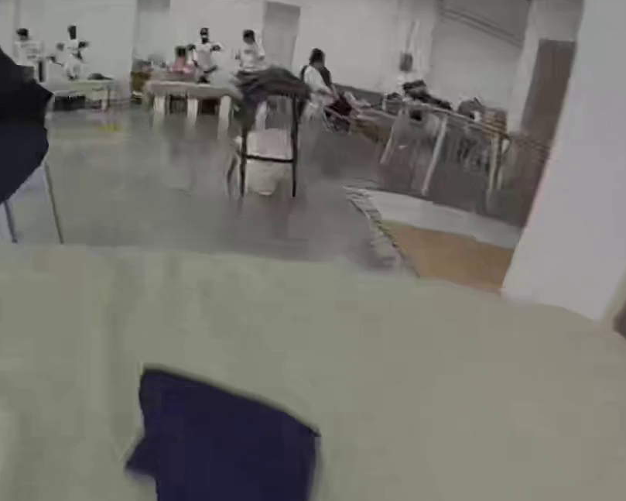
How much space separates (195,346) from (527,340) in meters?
0.448

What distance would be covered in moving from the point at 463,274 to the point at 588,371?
5.432ft

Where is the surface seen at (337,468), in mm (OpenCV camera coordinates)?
(22, 154, 289)

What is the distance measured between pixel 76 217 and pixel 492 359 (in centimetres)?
212.8

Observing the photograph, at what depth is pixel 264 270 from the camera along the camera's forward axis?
574 mm

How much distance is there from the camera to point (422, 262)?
2.161 meters

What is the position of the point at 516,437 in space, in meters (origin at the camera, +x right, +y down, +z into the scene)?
(0.201, 0.161, 0.369)

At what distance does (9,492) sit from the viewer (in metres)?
0.201

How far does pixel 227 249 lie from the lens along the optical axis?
1.912 m

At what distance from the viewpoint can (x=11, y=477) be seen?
21.2 centimetres

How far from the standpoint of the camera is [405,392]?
1.296 feet

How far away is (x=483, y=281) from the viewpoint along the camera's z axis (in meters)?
2.143

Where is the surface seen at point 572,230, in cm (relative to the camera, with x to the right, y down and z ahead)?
(65.4, -9.3, 102.4)

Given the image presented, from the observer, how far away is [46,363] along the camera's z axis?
32.4 cm

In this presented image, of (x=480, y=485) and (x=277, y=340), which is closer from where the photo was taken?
(x=480, y=485)

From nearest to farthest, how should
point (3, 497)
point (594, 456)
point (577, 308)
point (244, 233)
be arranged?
point (3, 497) → point (594, 456) → point (577, 308) → point (244, 233)

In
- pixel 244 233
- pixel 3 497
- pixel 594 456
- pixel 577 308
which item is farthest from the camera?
pixel 244 233

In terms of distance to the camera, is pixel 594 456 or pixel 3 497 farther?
pixel 594 456

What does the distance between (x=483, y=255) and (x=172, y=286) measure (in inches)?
93.96

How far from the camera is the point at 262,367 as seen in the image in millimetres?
382

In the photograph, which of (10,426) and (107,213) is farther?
(107,213)

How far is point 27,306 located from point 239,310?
0.762ft

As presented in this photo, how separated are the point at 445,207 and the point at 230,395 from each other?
3366 millimetres
